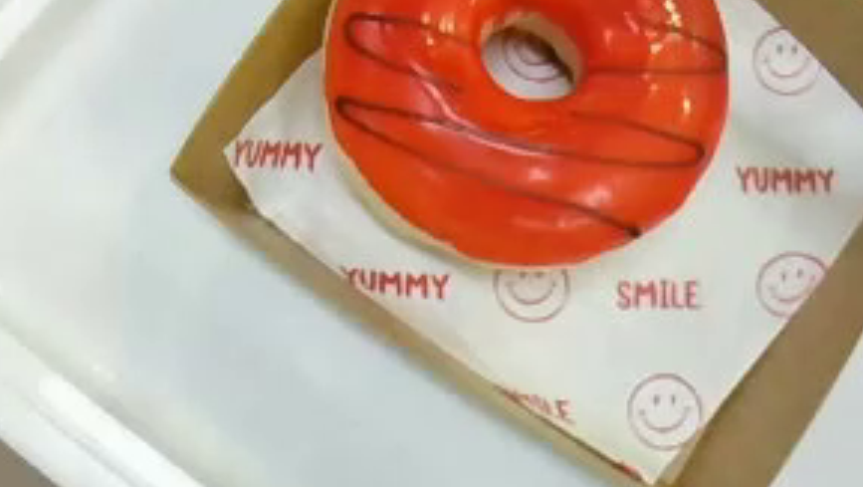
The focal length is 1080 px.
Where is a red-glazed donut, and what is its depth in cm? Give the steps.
Position in the image: (500, 177)
Edges: (326, 74), (724, 74)
Size in pixels = 724 - 326 = 398 px
Actual size: about 8.8 cm
Distance = focal length * actual size / size in pixels = 1080 * 8.8 / 398 = 23.9 cm
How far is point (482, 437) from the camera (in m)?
0.248
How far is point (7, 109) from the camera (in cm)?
23.7
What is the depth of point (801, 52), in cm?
26.8
